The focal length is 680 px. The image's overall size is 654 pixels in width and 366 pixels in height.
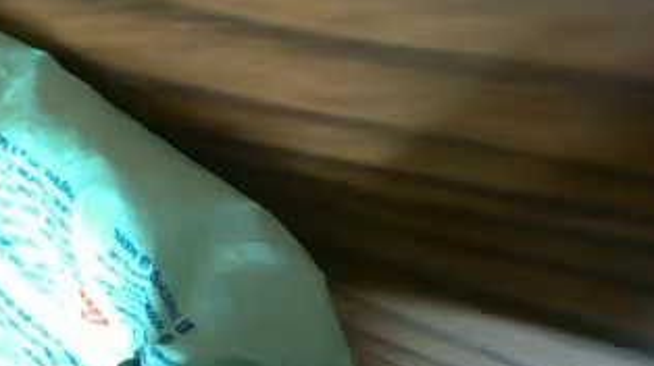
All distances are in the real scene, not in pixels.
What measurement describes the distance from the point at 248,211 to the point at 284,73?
0.77 inches

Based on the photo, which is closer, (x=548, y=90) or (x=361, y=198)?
(x=548, y=90)

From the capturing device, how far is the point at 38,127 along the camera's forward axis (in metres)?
0.10

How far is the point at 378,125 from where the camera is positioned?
83 millimetres

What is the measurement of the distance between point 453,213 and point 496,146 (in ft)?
0.04

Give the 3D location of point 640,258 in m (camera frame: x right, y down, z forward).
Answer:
(0.031, 0.008, 0.075)

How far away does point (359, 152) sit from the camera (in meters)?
0.09

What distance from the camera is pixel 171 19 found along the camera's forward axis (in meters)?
0.09

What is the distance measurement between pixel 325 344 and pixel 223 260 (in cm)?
1.6

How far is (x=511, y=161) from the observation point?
0.08m

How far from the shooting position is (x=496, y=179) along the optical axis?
0.08 m

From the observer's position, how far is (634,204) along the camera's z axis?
0.237 feet

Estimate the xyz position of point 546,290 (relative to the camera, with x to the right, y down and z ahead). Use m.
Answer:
(0.025, 0.012, 0.083)

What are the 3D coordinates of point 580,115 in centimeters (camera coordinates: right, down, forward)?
(2.4, -0.7, 7.0)

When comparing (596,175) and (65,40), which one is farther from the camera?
(65,40)

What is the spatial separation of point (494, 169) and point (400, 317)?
0.100 ft

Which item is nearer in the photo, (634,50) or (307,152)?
(634,50)

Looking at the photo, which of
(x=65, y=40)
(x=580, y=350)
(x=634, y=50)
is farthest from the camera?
(x=65, y=40)

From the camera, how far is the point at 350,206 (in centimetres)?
9.3

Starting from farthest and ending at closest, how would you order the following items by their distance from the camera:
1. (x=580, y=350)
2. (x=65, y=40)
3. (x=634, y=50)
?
1. (x=65, y=40)
2. (x=580, y=350)
3. (x=634, y=50)

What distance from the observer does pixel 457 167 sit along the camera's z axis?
80 mm

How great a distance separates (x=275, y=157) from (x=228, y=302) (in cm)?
2.3
